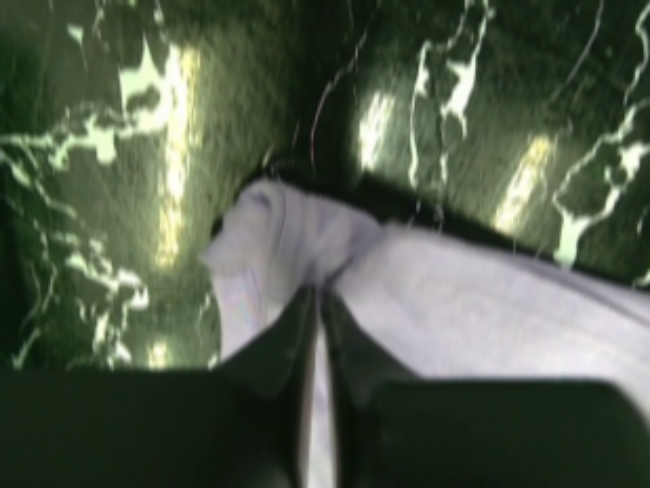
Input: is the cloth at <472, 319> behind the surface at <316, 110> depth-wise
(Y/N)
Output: Y
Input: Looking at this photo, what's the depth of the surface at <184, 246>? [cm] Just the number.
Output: 15.3
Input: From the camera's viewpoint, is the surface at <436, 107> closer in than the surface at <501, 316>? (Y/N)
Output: Y
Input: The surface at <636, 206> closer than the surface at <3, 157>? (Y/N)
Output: N
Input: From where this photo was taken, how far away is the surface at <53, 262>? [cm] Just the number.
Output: 15.3
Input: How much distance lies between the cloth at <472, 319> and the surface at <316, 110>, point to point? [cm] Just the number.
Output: 9.4
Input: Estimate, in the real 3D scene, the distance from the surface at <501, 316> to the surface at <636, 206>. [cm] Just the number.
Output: 6.1
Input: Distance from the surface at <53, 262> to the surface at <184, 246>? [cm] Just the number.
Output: 4.6
